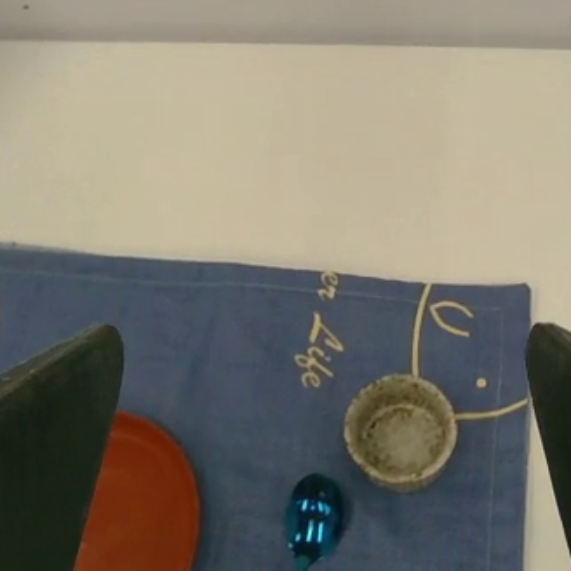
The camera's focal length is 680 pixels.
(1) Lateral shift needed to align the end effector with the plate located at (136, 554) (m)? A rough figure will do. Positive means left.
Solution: 0.13
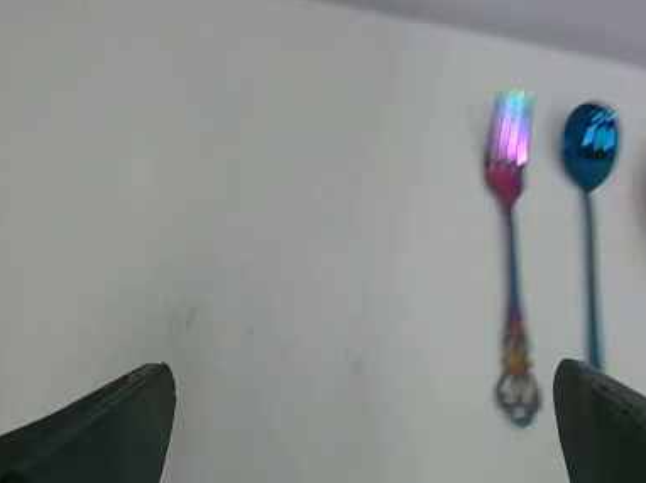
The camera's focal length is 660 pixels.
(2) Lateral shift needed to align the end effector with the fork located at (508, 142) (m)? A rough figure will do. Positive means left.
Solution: -0.09
